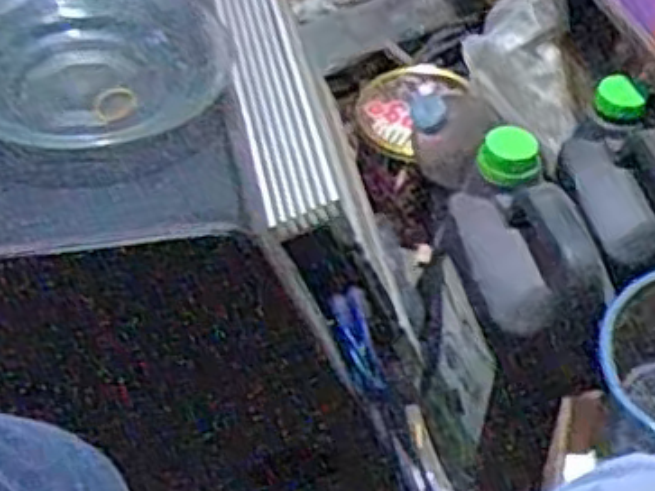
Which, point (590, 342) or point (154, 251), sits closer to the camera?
point (154, 251)

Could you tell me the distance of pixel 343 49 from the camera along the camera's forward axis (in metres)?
1.42

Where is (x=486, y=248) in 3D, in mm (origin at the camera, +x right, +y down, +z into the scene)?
(139, 2, 910)

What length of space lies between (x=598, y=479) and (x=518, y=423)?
46.0 cm

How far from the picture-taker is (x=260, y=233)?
0.75 meters

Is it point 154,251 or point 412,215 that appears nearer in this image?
point 154,251

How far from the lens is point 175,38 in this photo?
0.86m

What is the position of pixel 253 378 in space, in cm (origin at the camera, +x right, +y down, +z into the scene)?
(-5.9, 10.6, 82.8)

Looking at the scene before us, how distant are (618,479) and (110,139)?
1.474 feet

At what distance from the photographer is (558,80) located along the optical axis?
1.12 m

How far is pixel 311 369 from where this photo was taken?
2.729ft

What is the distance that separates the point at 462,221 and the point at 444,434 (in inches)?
7.85

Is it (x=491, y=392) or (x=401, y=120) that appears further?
(x=401, y=120)

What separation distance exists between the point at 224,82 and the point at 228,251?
152 millimetres

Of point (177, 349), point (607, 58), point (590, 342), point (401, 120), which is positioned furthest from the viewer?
point (401, 120)

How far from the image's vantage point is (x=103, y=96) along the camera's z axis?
31.34 inches

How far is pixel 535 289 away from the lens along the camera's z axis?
0.88 metres

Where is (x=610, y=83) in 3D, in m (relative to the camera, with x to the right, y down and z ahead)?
(0.267, -0.152, 0.980)

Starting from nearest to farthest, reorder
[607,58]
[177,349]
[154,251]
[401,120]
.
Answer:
[154,251] → [177,349] → [607,58] → [401,120]

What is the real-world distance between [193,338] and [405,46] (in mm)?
724

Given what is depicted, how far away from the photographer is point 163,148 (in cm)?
74.5

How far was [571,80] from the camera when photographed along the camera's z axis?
1117 mm

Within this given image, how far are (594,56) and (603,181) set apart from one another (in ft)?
0.64
